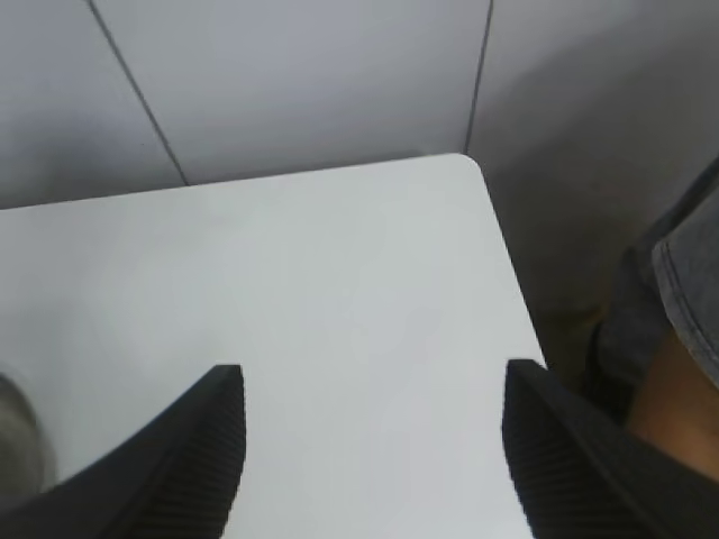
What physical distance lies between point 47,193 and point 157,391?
305 millimetres

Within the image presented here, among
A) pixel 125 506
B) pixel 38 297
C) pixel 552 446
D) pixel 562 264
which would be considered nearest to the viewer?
pixel 125 506

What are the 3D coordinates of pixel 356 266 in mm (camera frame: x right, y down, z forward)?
(-7, 10, 585)

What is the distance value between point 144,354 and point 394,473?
0.248 m

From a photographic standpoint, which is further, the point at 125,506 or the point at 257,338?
the point at 257,338

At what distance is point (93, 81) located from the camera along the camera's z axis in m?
0.549

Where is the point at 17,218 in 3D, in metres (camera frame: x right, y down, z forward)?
(-0.362, -0.040, 0.609)

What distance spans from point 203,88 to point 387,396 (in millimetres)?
347

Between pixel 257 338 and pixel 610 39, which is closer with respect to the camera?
pixel 257 338

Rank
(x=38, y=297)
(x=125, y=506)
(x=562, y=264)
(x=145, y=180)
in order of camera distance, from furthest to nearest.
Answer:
1. (x=562, y=264)
2. (x=145, y=180)
3. (x=38, y=297)
4. (x=125, y=506)

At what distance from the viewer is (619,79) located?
655 mm

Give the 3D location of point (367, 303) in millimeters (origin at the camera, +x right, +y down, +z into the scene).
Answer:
(5, 46, 561)

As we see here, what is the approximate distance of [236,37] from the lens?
530 mm

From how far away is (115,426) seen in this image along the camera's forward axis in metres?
0.492

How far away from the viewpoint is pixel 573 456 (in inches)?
3.45

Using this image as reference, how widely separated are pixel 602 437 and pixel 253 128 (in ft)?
1.922

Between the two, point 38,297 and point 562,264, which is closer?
point 38,297

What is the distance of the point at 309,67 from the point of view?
571 mm

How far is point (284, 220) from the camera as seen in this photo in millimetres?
615

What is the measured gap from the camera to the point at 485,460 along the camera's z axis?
0.481m

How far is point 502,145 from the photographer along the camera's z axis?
718 mm

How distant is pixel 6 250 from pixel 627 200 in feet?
2.633

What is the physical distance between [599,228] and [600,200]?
0.077 metres
